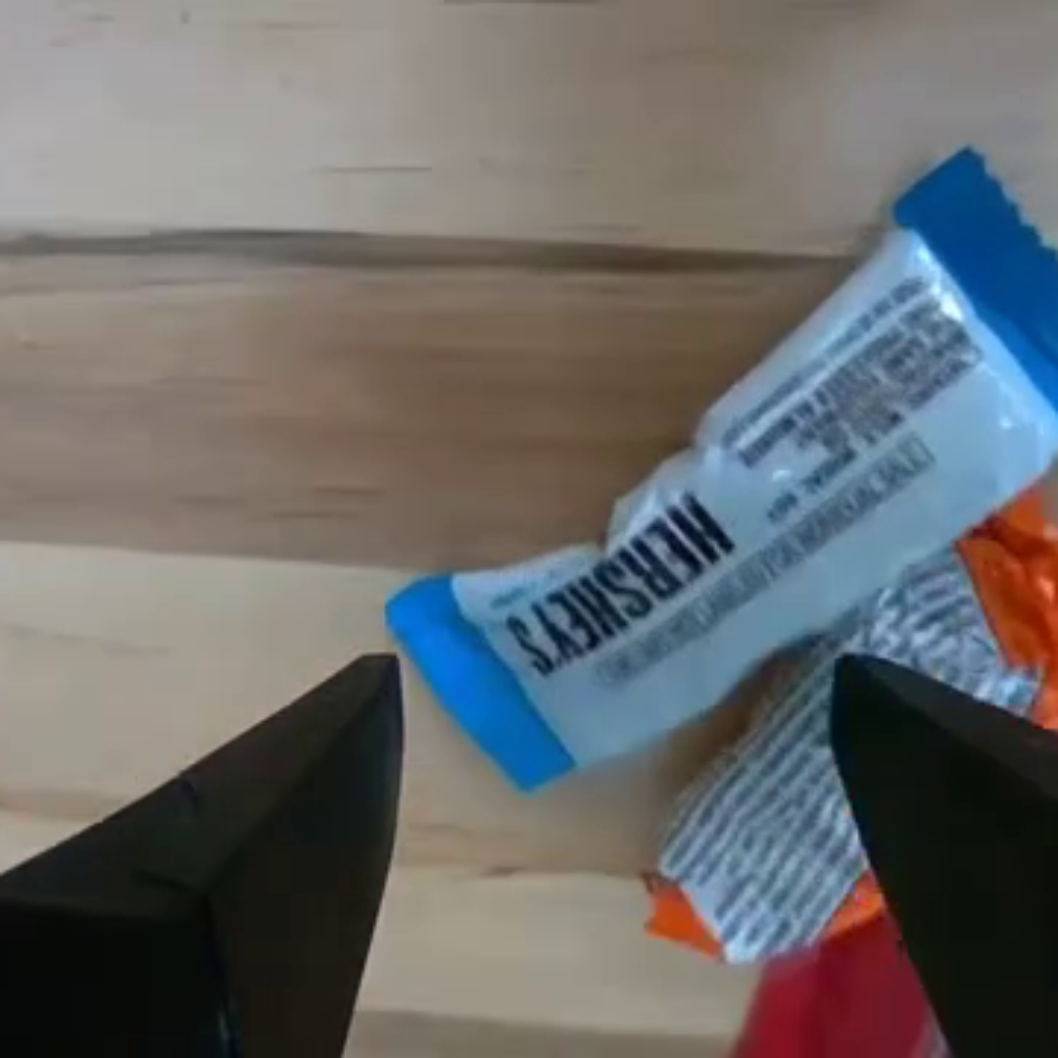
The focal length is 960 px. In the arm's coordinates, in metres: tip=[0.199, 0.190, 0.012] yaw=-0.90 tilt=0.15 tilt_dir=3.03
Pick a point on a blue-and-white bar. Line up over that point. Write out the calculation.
Blue-and-white bar: at (777, 471)
Where the gripper would land: (639, 663)
Error right in the picture: about 0.013 m
Error up in the picture: about 0.025 m
Picture right, in the arm's axes = (cos(yaw), sin(yaw)) = (cos(-0.90), sin(-0.90)) = (0.622, -0.783)
Picture up, in the arm's axes = (-sin(yaw), cos(yaw)) = (0.783, 0.622)
Move = error right * picture right + error up * picture up = 0.013 * (0.622, -0.783) + 0.025 * (0.783, 0.622) = (0.028, 0.005) m
Target = tip + move = (0.199, 0.190) + (0.028, 0.005) = (0.227, 0.195) m
Length of the move = sqrt(0.028^2 + 0.005^2) = 0.028 m
Lined up to begin with (within 0.02 m)? 0.028 >= 0.02, so no
